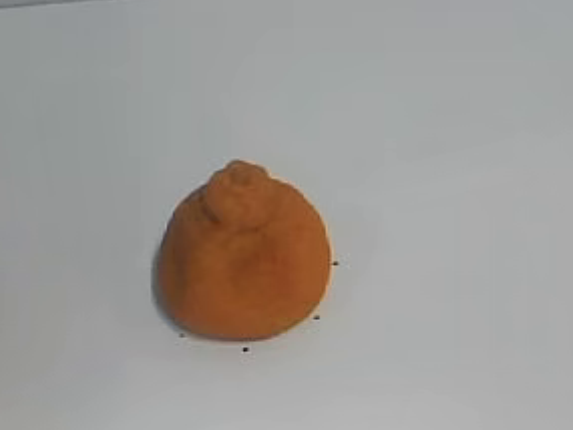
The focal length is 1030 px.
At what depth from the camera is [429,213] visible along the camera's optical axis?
52.9 centimetres

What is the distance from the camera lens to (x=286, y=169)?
566 millimetres

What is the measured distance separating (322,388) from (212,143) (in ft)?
0.631

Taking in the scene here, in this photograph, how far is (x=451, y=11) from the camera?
67.0 centimetres

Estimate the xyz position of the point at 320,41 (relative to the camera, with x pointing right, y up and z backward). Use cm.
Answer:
(2.1, 10.8, -65.8)

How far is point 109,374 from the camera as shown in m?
0.465

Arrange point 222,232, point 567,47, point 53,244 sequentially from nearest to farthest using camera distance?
point 222,232
point 53,244
point 567,47

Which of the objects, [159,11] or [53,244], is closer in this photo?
[53,244]

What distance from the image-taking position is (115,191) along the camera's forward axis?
22.25 inches

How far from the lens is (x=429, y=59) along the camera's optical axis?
2.075 ft

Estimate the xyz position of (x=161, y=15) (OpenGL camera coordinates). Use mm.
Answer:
(-83, 133, -699)

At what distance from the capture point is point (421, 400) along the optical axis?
1.439 ft

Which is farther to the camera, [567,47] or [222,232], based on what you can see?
[567,47]

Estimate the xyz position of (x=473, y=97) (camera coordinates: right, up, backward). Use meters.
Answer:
(0.107, 0.067, -0.601)

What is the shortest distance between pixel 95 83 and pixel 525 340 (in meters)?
0.323

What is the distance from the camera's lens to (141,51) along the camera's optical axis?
670 millimetres

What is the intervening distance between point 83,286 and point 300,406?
13.6 centimetres

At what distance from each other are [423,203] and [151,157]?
15.7 cm

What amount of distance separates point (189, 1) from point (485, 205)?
0.283 meters

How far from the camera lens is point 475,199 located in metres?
0.534

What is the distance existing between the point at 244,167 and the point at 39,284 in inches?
4.82

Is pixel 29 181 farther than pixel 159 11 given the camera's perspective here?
No

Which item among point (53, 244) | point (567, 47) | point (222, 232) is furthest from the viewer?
point (567, 47)
